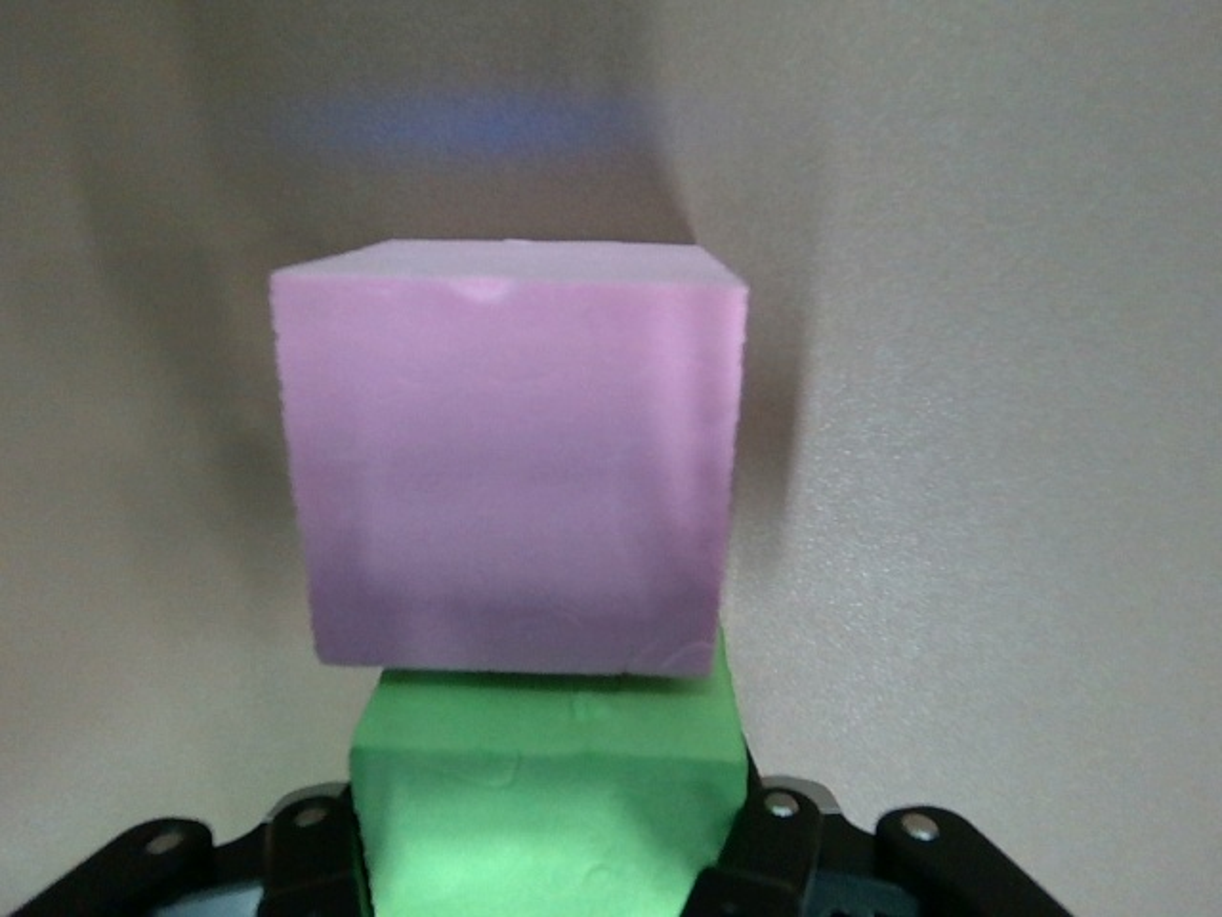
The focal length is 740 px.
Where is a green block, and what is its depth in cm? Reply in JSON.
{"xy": [516, 793], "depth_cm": 10.3}
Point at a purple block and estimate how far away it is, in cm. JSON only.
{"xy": [510, 411], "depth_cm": 9.9}
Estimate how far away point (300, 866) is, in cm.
9.6
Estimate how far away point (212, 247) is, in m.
0.158
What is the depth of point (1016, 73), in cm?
13.4
